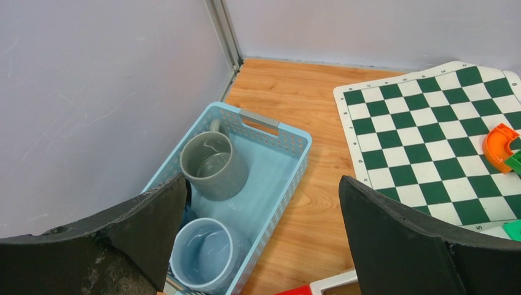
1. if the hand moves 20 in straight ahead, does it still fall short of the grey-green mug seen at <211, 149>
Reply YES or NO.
NO
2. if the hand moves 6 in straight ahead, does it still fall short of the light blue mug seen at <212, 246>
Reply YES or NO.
NO
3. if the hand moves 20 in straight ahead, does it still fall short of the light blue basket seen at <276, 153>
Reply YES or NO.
NO
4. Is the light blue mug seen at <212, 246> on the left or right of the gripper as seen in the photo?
left
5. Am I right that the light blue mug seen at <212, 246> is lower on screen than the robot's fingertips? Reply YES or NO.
YES
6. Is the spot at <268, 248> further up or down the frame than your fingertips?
down
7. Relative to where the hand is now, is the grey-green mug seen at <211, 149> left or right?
left
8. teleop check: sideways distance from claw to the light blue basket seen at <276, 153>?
right: 0.021 m
